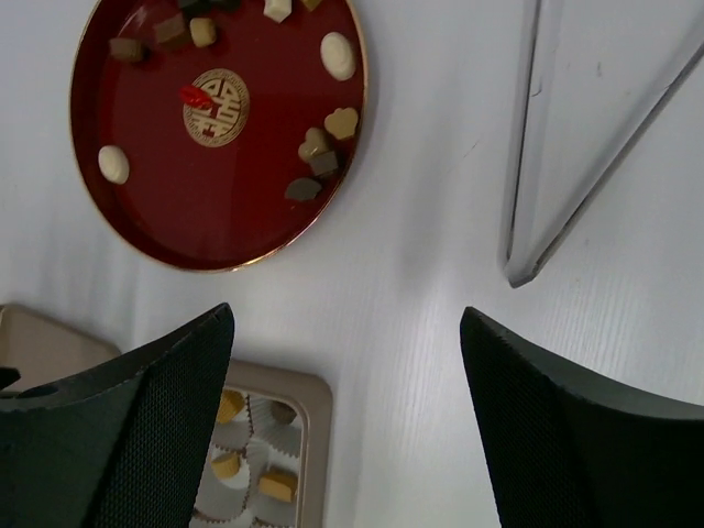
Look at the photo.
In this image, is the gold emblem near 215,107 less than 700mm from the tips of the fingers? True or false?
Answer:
True
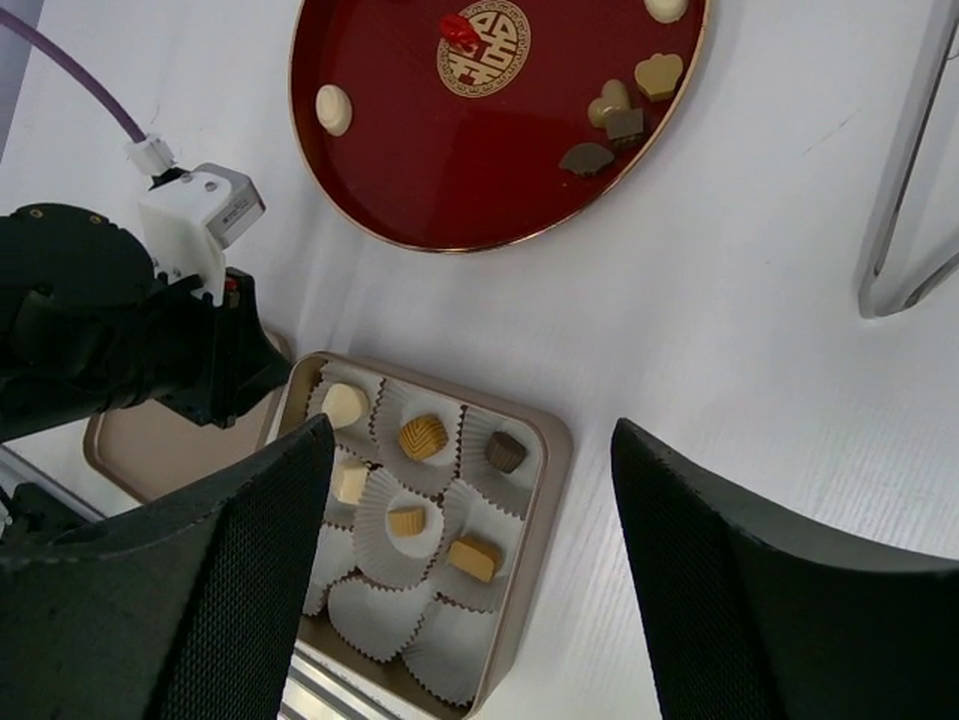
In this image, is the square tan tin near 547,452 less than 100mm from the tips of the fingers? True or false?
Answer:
False
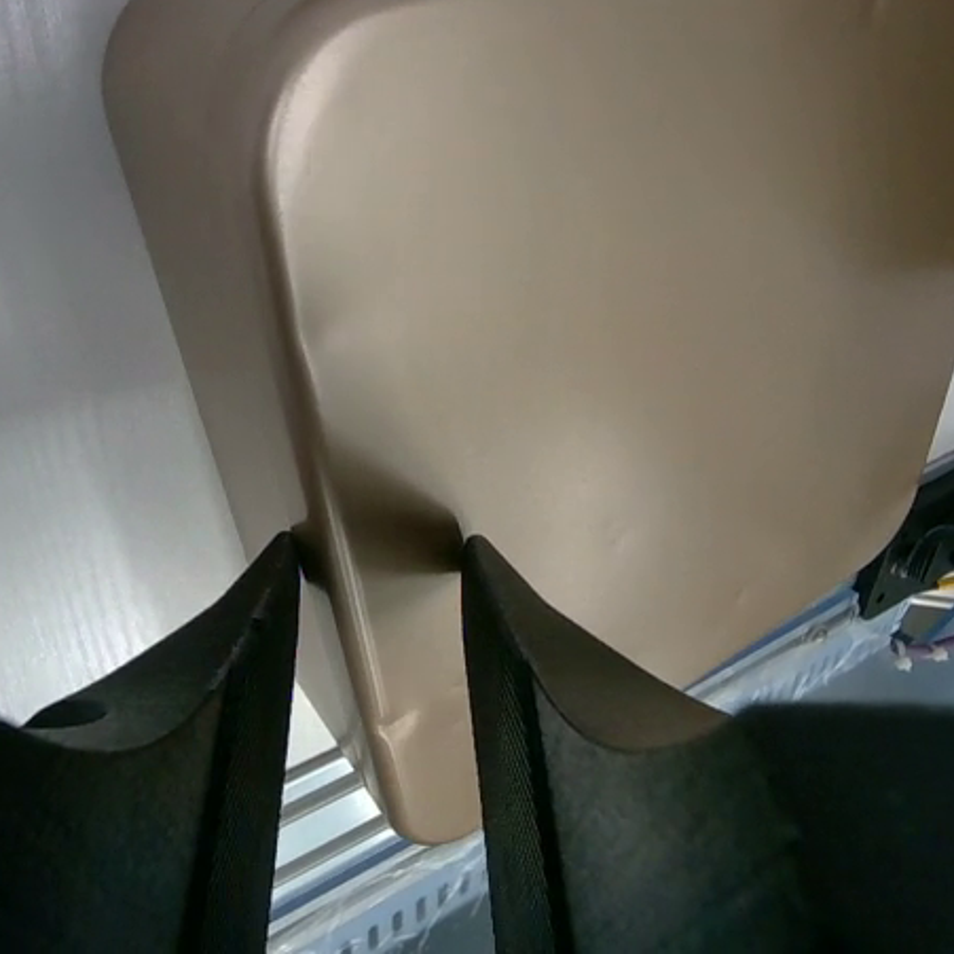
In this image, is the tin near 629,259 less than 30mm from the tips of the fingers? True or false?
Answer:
False
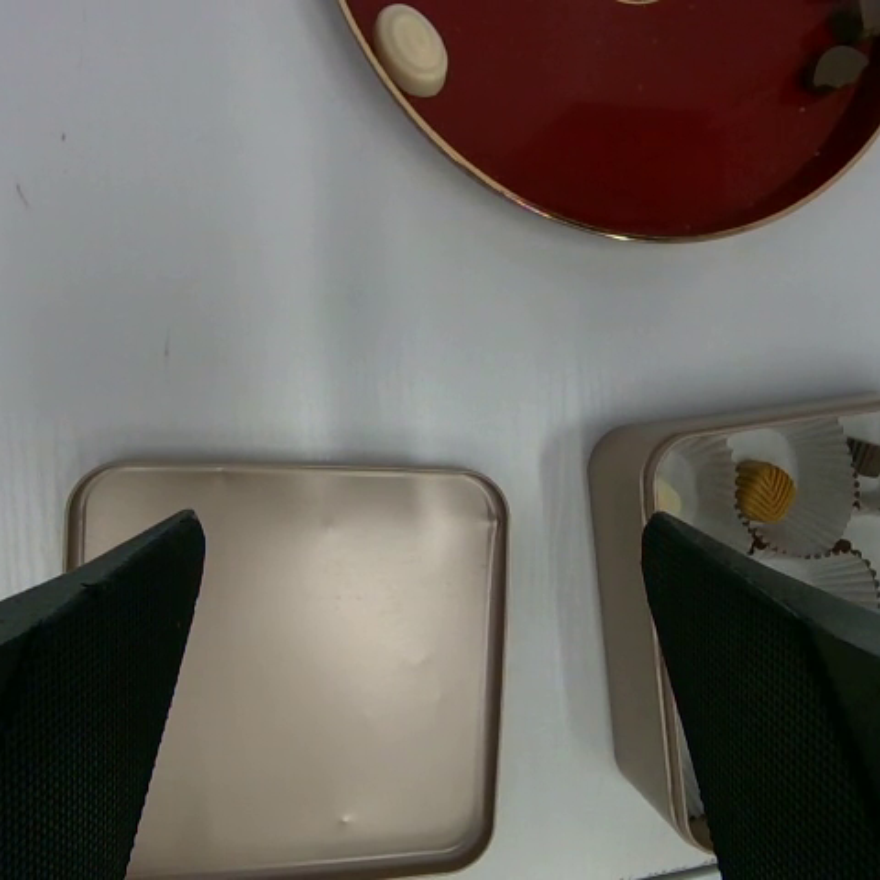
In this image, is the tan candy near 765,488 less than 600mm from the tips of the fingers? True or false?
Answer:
True
